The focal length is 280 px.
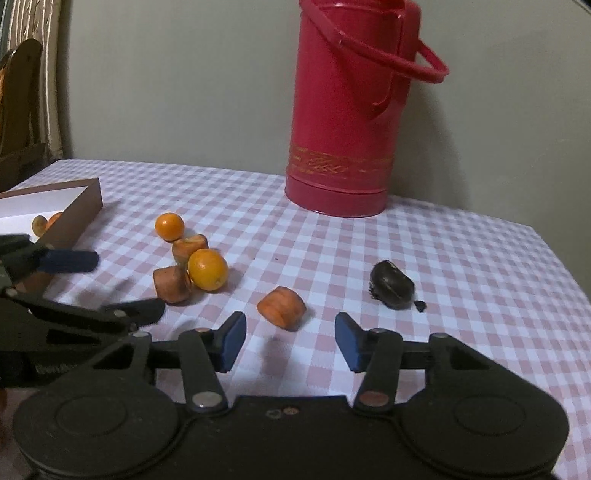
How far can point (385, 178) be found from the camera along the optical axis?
0.364 m

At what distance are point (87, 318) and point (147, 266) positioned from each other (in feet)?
0.491

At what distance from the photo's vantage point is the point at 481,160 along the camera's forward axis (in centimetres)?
40.9

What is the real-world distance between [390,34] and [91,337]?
0.376 metres

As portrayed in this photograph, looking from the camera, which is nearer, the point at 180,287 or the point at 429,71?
the point at 180,287

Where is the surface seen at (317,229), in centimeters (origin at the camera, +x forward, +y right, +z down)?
(33.1, 2.5, -1.2)

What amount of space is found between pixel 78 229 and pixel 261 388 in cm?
28.9

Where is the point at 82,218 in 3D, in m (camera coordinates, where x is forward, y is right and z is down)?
(0.280, -0.265, -0.030)

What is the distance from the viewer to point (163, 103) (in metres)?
0.499

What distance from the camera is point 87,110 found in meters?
0.541

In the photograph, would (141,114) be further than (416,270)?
Yes

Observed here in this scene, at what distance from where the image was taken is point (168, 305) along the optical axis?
20.6cm

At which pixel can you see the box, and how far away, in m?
(81, 209), 0.279 m

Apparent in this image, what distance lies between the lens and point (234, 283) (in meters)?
0.238

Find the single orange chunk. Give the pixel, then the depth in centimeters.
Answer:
(281, 306), 18.9 centimeters

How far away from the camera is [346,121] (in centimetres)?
30.7

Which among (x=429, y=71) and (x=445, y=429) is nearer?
(x=445, y=429)

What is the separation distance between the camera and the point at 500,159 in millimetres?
396

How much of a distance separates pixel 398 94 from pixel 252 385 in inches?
11.81
